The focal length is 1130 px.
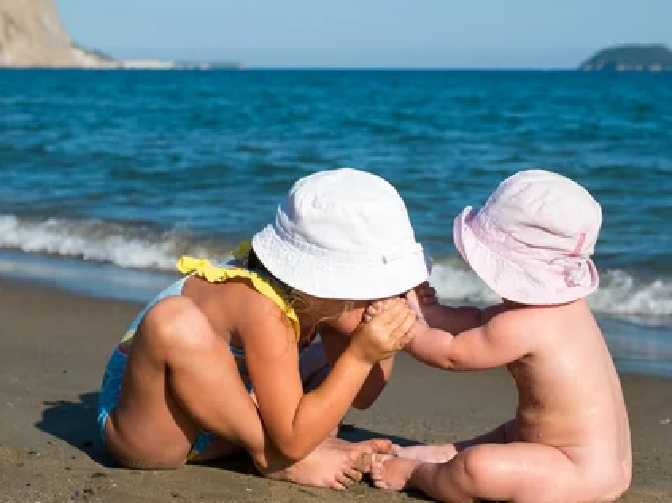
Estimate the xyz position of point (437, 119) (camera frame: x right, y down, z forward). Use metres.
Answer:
(2.09, -2.71, 23.22)

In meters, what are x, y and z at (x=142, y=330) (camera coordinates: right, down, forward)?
(-0.53, 0.22, 3.07)

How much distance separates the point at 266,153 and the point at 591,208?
12.4 m

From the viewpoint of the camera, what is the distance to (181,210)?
1010 cm

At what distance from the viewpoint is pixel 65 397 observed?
4259 mm

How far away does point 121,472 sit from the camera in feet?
10.8

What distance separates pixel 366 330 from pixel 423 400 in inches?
62.8

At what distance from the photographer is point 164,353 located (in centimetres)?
304

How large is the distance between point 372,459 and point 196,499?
21.9 inches

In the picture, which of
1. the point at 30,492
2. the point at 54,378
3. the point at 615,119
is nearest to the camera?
the point at 30,492

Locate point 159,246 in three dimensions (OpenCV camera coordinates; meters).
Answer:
(-1.30, -0.04, 8.31)

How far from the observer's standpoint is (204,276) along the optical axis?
10.4 feet

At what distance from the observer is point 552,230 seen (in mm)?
3173

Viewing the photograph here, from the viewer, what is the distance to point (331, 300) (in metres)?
3.04

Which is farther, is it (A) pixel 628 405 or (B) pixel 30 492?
(A) pixel 628 405

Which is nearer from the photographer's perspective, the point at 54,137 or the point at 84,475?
the point at 84,475

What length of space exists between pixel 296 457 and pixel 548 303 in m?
0.83

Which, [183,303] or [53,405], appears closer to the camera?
[183,303]

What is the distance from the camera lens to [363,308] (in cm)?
307

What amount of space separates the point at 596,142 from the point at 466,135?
2.31m

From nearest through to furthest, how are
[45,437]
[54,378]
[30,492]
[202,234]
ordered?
[30,492] < [45,437] < [54,378] < [202,234]

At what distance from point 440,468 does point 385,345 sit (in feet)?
1.39

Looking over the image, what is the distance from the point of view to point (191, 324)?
3.02m
